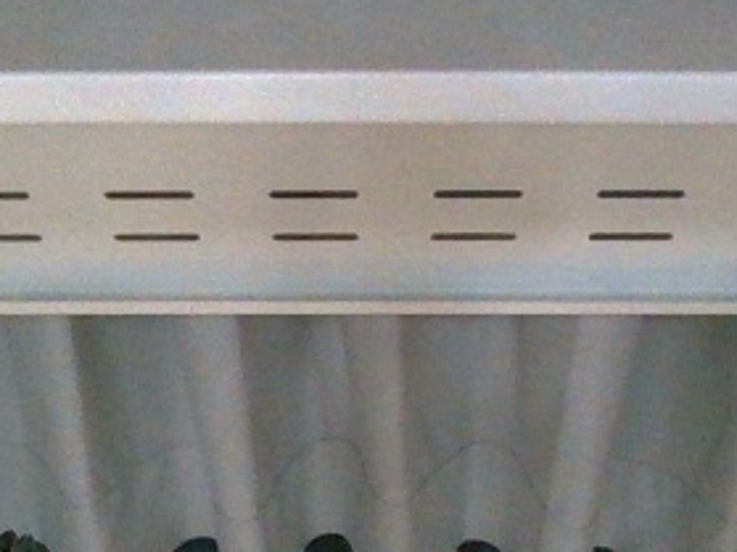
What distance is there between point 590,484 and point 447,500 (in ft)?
0.344

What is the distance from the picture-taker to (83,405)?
0.692 m

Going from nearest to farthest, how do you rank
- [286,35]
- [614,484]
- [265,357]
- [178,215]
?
[286,35]
[178,215]
[265,357]
[614,484]

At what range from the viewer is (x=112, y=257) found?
577mm

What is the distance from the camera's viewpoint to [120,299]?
1.961 ft

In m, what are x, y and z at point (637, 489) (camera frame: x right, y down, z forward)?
(0.197, 0.157, 0.769)

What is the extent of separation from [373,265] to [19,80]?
0.246 meters

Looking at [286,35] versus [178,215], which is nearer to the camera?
[286,35]

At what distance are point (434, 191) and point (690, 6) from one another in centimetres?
15.9

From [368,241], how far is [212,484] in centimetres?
23.3

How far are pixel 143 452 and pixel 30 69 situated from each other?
0.419 metres

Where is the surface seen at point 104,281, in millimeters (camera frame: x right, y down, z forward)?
(-148, 3, 588)

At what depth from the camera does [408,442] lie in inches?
27.76

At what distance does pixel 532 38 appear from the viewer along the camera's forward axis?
0.413 m

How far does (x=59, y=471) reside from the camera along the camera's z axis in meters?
0.709

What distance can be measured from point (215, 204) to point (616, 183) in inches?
8.14

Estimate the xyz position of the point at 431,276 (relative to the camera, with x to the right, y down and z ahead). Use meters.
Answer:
(0.035, 0.000, 0.585)

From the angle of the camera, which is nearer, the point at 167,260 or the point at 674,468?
the point at 167,260

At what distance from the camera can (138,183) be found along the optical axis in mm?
543

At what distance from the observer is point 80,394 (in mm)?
685

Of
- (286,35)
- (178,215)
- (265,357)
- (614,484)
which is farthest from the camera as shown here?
(614,484)

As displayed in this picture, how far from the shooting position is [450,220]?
21.88 inches
